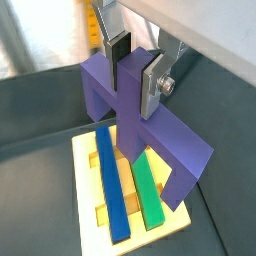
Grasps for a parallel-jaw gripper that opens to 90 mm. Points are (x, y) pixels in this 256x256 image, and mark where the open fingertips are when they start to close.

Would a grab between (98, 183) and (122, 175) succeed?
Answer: Yes

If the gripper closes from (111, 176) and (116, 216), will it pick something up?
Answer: No

